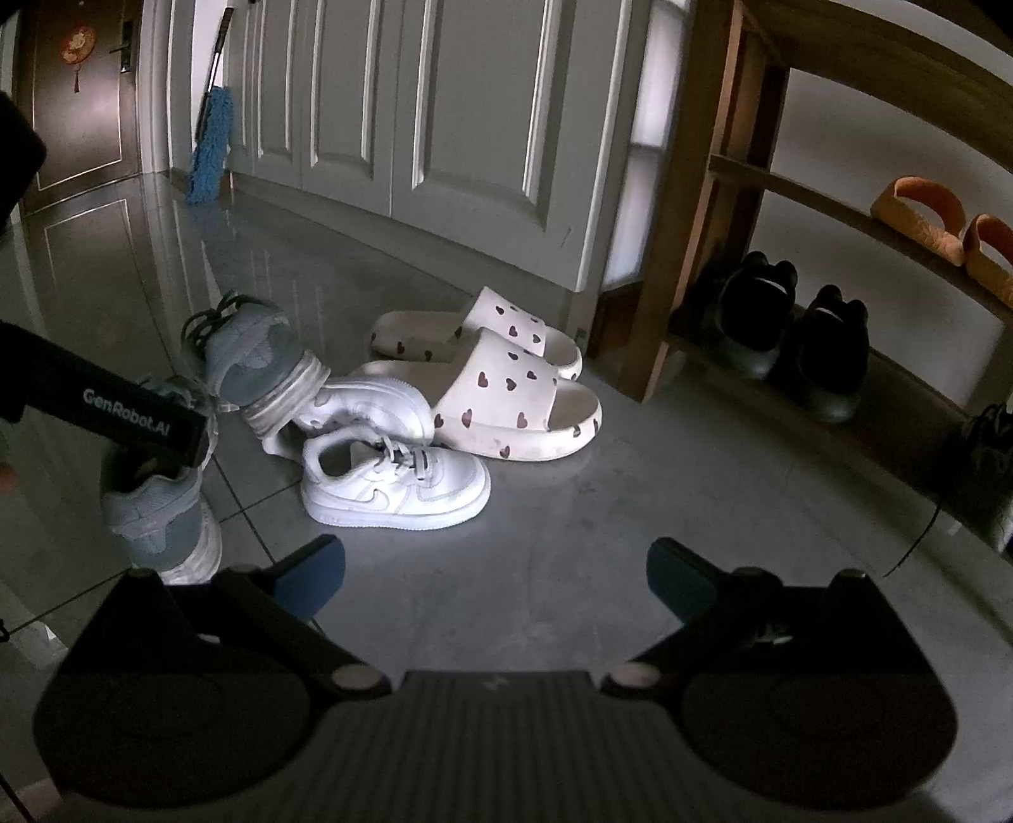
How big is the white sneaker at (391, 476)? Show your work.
Real span ~ 13.7 cm
Edge pixels: (304, 472), (490, 482)
Apparent span = sqrt((490 - 304)**2 + (482 - 472)**2) = 186 px
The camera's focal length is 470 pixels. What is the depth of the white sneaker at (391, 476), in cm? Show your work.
Distance = focal length * real span / apparent span = 470 * 13.7 / 186 = 34.6 cm
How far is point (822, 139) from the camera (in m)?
0.474
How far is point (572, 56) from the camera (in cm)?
38.2
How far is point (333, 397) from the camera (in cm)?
35.7
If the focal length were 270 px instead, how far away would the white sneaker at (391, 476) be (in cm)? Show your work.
Distance = focal length * real span / apparent span = 270 * 13.7 / 186 = 19.9 cm
